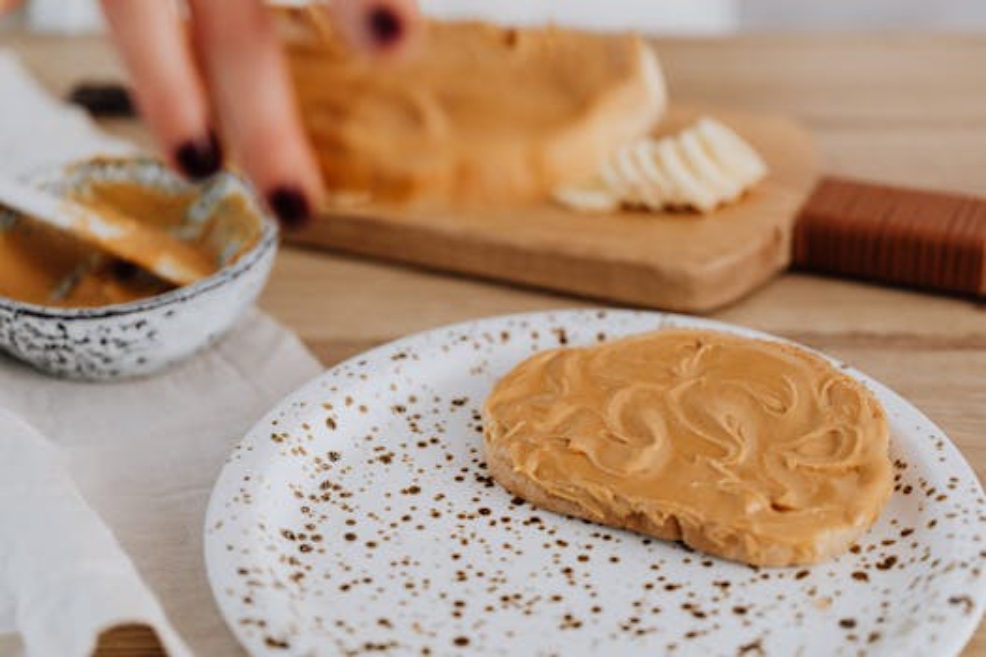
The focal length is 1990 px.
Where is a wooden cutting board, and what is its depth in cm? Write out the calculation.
Pixel: (607, 237)
Edges: (292, 241), (795, 214)
Size in the image = sqrt((795 - 292)^2 + (241 - 214)^2) = 504 px
Real size: about 19.1 cm
Distance from the camera = focal length * real size / size in the image = 1990 * 19.1 / 504 = 75.4 cm
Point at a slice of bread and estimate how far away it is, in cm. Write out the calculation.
Pixel: (695, 443)
Edges: (485, 413), (891, 470)
Size in the image = sqrt((891 - 485)^2 + (470 - 413)^2) = 410 px
Real size: about 12.4 cm
Distance from the camera = focal length * real size / size in the image = 1990 * 12.4 / 410 = 60.2 cm
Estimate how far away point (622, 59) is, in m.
0.83
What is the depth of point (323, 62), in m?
0.83
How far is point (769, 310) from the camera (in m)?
0.73
